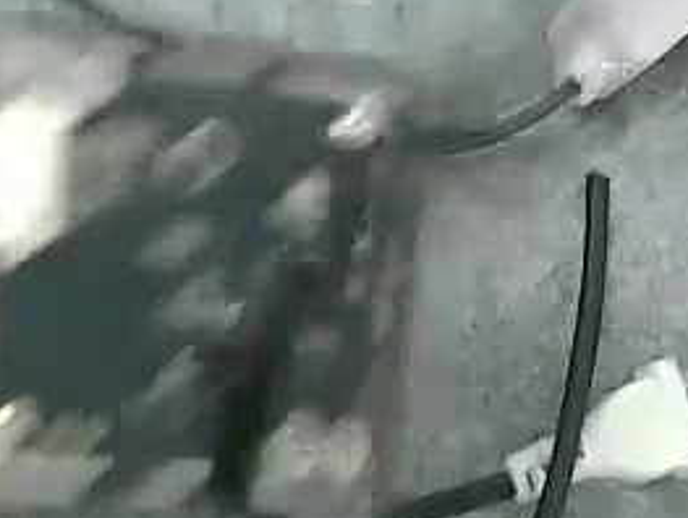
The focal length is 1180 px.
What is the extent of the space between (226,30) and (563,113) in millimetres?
72

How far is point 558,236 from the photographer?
0.806 feet

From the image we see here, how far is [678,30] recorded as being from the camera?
248mm

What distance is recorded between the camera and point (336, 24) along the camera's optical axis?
24.9 cm

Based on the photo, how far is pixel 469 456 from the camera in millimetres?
235

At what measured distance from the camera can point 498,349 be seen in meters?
0.240

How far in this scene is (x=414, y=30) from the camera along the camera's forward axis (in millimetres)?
251

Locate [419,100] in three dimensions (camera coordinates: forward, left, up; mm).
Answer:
(248, -16, 32)

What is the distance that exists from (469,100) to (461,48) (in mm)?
11

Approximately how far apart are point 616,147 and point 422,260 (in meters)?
0.048

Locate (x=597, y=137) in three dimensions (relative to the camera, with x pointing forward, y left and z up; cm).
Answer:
(25.1, -5.3, 2.5)

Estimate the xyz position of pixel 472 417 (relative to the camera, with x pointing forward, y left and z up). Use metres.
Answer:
(0.236, -0.026, -0.032)

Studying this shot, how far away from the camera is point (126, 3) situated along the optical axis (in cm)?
24.5

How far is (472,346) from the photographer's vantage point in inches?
9.41

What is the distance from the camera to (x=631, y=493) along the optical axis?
0.238m
